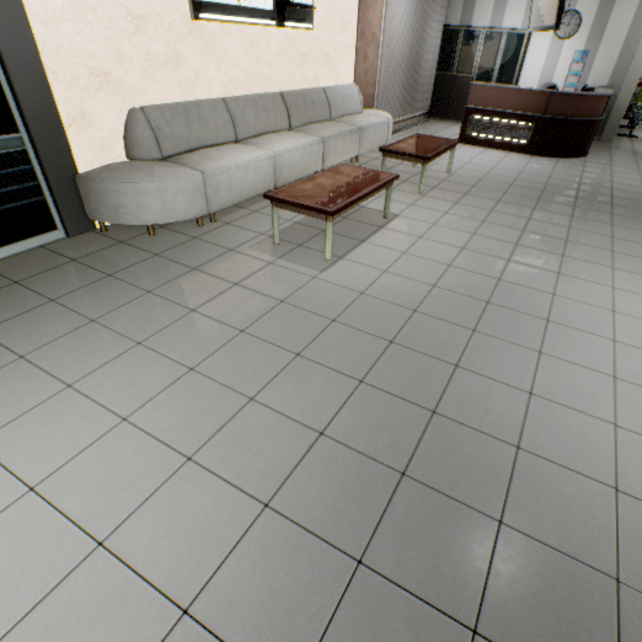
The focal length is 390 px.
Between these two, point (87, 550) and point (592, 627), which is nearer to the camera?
point (592, 627)

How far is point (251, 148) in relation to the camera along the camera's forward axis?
511 cm

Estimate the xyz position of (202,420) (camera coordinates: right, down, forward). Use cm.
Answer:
(-68, 57, 230)

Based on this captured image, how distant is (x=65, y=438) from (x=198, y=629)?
1262 mm

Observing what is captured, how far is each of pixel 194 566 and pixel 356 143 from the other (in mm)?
6687

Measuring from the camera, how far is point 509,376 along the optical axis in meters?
2.63

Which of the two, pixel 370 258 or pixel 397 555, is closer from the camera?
pixel 397 555

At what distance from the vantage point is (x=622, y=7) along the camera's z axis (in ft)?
28.8

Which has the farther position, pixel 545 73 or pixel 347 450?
pixel 545 73

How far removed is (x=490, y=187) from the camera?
247 inches

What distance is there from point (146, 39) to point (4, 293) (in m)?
2.93

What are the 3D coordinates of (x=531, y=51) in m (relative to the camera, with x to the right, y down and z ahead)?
(5.47, -6.96, 10.03)

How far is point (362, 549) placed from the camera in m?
1.71

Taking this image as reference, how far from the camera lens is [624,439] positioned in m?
2.21

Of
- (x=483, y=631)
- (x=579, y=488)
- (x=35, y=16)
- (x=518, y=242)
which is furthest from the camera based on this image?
(x=518, y=242)

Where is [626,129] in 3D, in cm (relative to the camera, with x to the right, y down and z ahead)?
(962, -600, 1195)

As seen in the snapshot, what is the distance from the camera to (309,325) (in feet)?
10.1

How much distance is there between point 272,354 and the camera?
109 inches

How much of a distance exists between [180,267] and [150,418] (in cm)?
185

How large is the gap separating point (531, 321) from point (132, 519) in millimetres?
3086

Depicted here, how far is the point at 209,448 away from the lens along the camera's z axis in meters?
2.14

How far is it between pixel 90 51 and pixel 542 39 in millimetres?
10806

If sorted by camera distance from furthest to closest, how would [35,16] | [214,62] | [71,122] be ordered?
[214,62], [71,122], [35,16]
